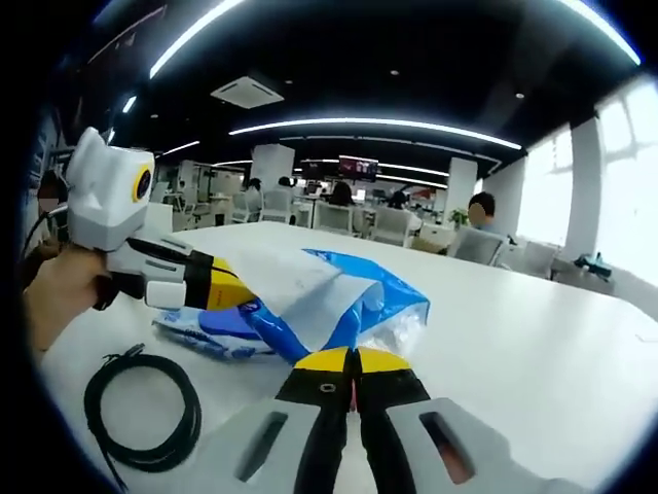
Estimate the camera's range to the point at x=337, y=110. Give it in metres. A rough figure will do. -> Approximately 3.42 m.
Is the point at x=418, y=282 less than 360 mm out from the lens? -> no
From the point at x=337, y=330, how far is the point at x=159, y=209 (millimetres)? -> 2178 mm or so.
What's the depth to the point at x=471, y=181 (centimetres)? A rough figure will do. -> The camera is 436 cm from the point at x=471, y=181.
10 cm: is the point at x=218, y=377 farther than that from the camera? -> yes
